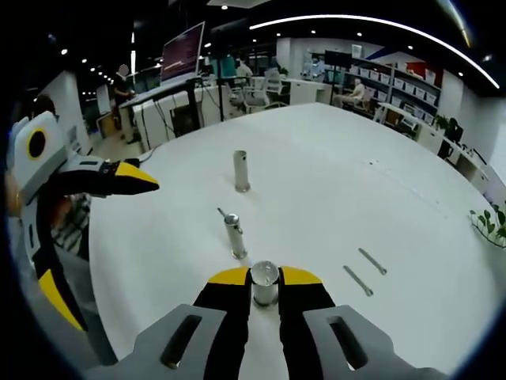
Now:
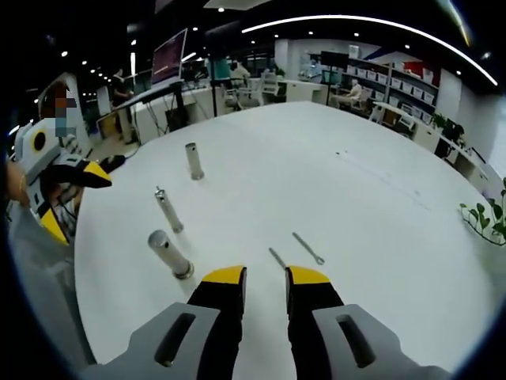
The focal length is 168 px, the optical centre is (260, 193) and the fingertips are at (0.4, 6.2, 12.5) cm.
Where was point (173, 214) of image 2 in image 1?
[240, 241]
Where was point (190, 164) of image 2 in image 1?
[236, 174]
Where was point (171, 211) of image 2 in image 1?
[239, 239]
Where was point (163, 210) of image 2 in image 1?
[230, 237]
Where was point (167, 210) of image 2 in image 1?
[234, 238]
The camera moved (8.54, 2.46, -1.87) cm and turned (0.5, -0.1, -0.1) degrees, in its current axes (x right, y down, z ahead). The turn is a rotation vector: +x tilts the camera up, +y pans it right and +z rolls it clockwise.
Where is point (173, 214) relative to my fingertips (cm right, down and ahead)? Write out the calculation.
Match in image 1: (240, 241)
Lens distortion: too large to triangulate
Depth by eye ~ 18.3 cm
Right of the camera ~ -10.6 cm
Down from the camera ~ 2.5 cm
From the fingertips = (right, down, depth) - fingertips = (-10.6, 2.5, 18.3) - (0.4, 6.2, 12.5) = (-11.0, -3.7, 5.8) cm
Between the fingers? no
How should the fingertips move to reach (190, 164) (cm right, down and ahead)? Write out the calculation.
Match in image 1: (236, 174)
Lens distortion: too large to triangulate
Depth by eye ~ 26.9 cm
Right of the camera ~ -12.2 cm
Down from the camera ~ -5.1 cm
From the fingertips = (right, down, depth) - fingertips = (-12.2, -5.1, 26.9) - (0.4, 6.2, 12.5) = (-12.6, -11.3, 14.4) cm
Between the fingers? no
